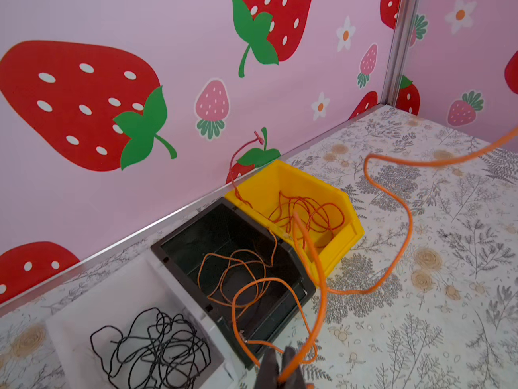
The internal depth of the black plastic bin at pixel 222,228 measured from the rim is 3.1 inches.
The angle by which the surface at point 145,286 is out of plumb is 10°.
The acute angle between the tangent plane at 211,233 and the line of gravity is 1°.
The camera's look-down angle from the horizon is 40°.
